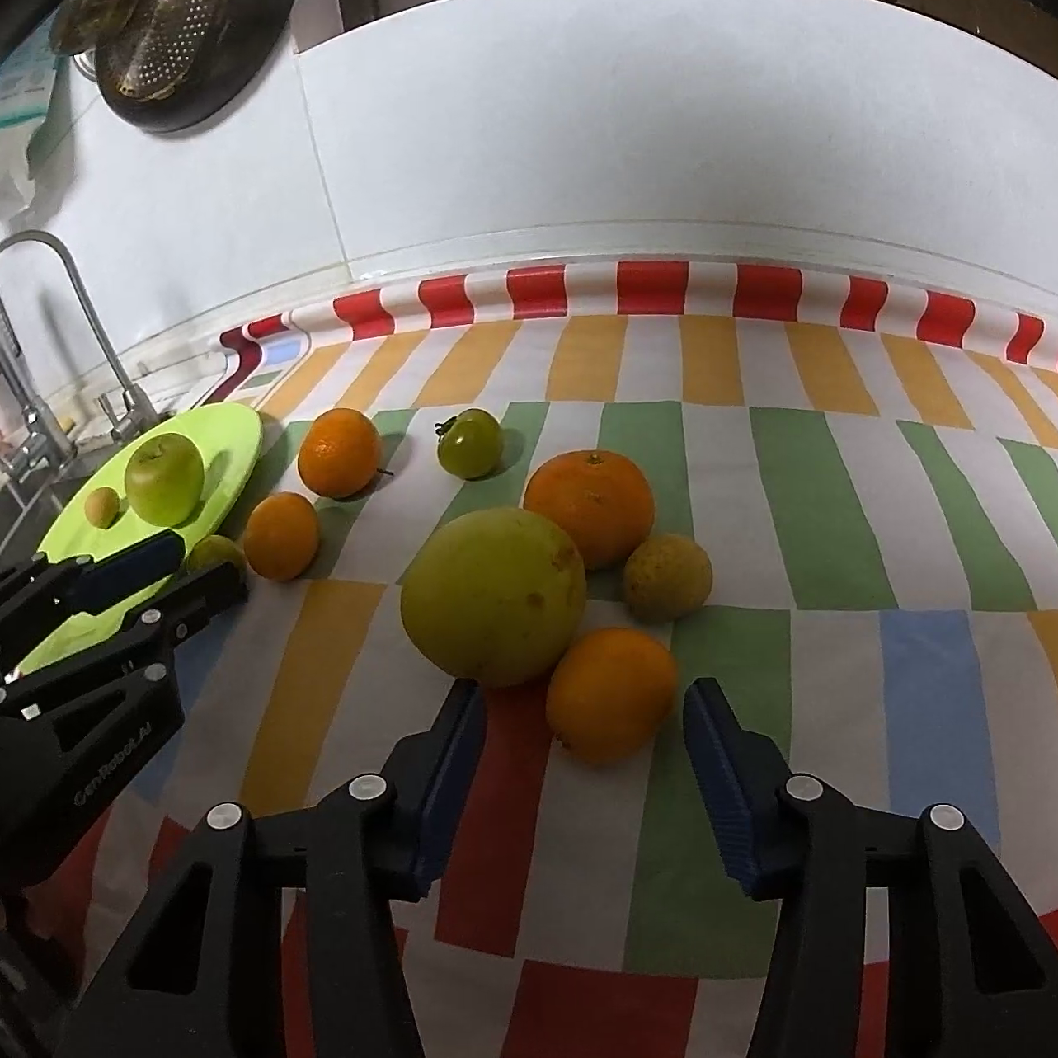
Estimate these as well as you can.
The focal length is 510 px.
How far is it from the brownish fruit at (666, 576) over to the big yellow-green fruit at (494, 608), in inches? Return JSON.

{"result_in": 2.0}

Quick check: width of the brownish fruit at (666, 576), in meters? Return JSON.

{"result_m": 0.027}

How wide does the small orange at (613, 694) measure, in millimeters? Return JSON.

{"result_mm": 29}

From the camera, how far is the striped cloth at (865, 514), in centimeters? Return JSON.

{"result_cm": 17.7}

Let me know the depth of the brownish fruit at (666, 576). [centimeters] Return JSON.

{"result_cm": 14.3}

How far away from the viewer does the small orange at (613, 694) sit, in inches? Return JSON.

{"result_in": 4.5}

